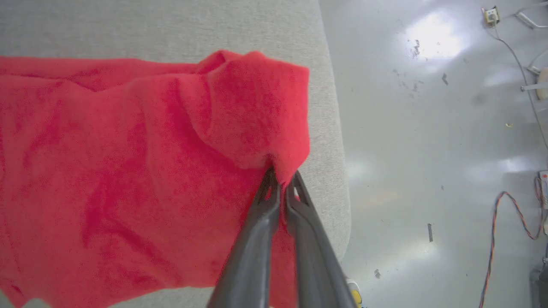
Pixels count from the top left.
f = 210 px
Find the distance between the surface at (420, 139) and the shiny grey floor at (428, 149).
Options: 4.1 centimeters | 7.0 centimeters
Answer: 7.0 centimeters
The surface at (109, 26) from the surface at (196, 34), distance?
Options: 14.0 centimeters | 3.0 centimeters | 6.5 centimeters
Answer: 6.5 centimeters
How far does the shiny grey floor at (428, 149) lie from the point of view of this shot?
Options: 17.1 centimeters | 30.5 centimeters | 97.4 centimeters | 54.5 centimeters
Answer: 97.4 centimeters
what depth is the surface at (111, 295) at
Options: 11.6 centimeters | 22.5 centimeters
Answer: 11.6 centimeters
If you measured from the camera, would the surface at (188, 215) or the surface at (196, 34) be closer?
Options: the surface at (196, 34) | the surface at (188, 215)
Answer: the surface at (188, 215)
